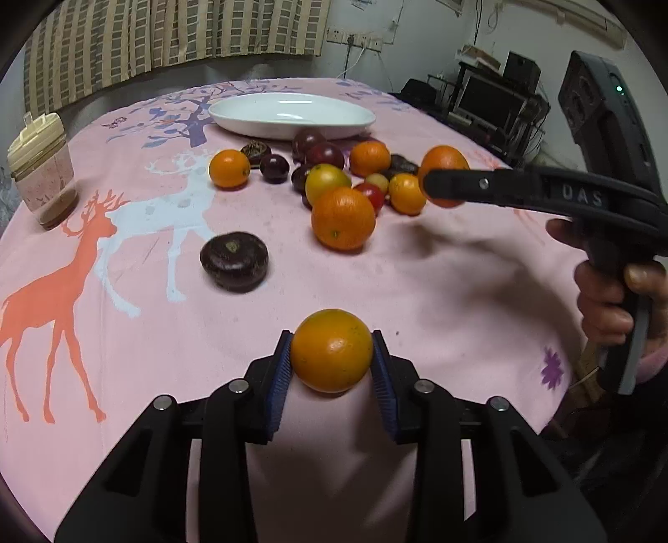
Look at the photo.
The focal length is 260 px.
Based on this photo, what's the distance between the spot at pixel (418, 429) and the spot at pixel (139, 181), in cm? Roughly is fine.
Approx. 31 cm
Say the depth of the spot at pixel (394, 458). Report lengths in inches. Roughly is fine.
Approx. 4 in
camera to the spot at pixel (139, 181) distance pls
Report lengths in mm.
Approx. 210 mm
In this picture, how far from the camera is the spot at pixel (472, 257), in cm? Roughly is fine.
Approx. 20 cm
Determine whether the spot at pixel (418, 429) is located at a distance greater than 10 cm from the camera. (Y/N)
N
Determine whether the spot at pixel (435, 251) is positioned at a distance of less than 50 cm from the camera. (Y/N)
Y
